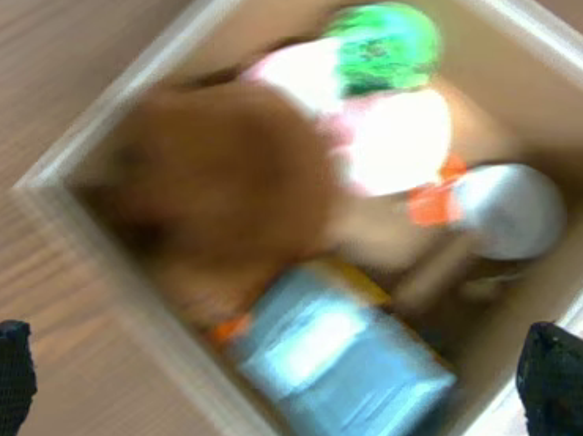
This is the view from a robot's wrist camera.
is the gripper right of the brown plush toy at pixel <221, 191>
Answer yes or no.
Yes.
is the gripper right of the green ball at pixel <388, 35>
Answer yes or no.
No.
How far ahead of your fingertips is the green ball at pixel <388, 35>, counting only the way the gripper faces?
19.0 centimeters.
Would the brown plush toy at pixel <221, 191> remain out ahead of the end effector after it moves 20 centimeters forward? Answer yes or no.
No.
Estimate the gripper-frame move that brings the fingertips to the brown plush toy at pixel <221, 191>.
1.9 centimeters left, 2.9 centimeters down, 11.6 centimeters forward.
